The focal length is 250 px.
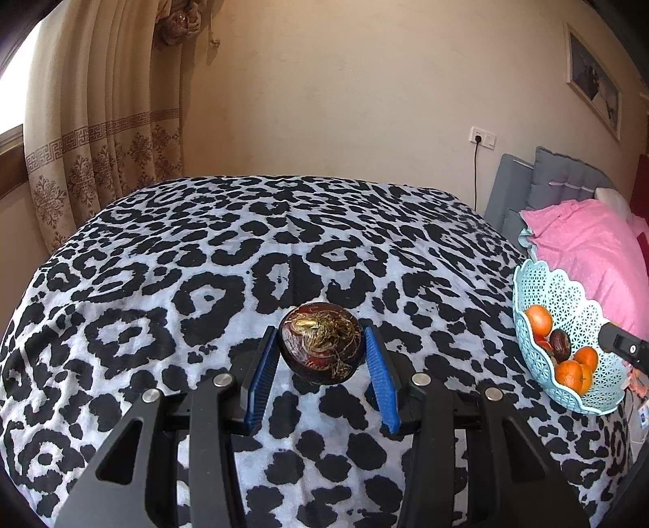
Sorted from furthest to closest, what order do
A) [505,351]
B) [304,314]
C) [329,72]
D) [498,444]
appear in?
[329,72] → [505,351] → [304,314] → [498,444]

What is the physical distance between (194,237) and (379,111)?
105.3 centimetres

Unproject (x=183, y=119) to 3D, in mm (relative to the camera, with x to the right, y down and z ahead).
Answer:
(-680, -730, 928)

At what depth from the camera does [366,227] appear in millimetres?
338

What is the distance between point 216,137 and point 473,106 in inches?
51.13

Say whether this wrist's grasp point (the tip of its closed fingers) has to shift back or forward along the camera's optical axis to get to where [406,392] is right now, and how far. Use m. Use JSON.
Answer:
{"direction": "back", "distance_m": 0.056}

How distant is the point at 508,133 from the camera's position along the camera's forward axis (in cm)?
95.3

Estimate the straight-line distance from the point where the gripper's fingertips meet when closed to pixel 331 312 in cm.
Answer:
2.0

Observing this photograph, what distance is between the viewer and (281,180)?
0.432m

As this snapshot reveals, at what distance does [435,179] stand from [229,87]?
1109 mm

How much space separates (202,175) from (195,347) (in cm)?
119.5

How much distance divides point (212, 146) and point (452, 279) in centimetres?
119.0

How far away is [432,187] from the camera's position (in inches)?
45.86

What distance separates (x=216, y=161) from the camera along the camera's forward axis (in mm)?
1074

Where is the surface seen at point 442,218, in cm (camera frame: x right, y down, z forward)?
(21.7, -9.0, 40.5)

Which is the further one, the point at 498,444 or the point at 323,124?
the point at 323,124

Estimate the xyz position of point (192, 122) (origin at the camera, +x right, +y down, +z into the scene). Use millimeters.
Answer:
(-628, -711, 944)

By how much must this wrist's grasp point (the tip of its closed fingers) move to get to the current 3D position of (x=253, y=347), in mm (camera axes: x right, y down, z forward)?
(-52, 25, 48)

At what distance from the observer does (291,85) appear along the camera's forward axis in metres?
0.888

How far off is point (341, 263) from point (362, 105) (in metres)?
1.015

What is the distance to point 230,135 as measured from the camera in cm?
100.6

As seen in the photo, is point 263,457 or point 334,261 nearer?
point 263,457

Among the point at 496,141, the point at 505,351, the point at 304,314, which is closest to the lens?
the point at 304,314

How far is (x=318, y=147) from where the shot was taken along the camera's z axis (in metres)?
1.064

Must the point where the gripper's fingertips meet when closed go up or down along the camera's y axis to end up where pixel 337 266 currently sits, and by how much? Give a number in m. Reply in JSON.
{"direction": "up", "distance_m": 0.037}

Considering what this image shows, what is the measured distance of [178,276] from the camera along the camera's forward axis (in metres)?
0.219

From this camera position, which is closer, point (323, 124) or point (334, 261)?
point (334, 261)
